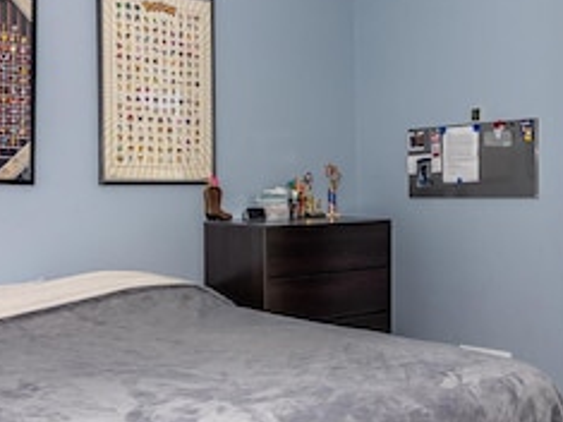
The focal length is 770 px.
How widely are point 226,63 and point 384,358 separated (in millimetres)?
2254

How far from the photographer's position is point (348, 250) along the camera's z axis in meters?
3.98

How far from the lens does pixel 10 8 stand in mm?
3290

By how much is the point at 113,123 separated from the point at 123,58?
31 cm

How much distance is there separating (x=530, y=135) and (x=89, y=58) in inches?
85.1

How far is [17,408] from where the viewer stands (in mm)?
1881

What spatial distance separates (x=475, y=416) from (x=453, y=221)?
7.44ft

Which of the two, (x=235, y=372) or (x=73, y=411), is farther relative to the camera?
(x=235, y=372)

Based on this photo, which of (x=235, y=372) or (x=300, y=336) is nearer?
(x=235, y=372)

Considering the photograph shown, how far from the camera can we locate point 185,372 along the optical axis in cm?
222

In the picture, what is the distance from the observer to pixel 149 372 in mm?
2243

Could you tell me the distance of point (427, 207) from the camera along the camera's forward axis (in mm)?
4315

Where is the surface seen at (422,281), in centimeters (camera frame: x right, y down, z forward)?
(80, 40, 436)

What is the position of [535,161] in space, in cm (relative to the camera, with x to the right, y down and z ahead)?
(126, -24, 380)

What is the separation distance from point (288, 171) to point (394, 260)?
2.69 ft

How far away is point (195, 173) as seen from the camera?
3940 millimetres

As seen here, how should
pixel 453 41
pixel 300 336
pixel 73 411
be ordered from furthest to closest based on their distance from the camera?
1. pixel 453 41
2. pixel 300 336
3. pixel 73 411

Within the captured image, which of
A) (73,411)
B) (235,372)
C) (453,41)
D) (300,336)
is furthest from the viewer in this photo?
(453,41)

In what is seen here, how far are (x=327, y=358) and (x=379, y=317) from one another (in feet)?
6.12

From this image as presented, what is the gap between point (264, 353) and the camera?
2.43 m

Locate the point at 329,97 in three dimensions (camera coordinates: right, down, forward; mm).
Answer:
(286, -677, 4572)

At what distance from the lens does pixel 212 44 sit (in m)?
4.00
